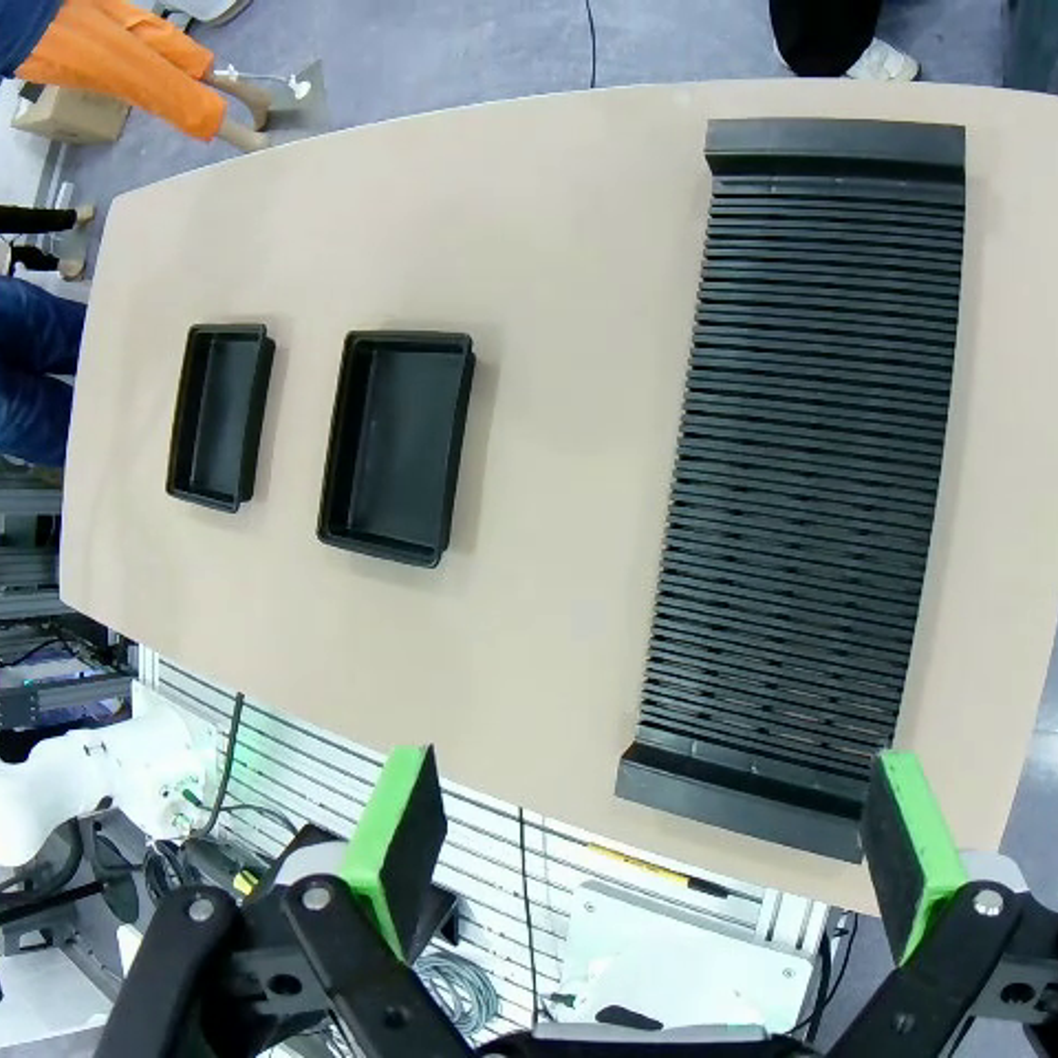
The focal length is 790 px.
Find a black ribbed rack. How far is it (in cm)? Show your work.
Pixel: (810, 450)
Edges: (677, 462), (935, 498)
Size in the image = √((935 - 677)² + (498 - 462)²) = 260 px
True size ≈ 17.6 cm
Depth = focal length × true size / size in the image = 790 × 17.6 / 260 = 53.5 cm
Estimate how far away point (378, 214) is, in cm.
67.3
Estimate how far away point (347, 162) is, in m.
0.691
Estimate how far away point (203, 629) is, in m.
0.786
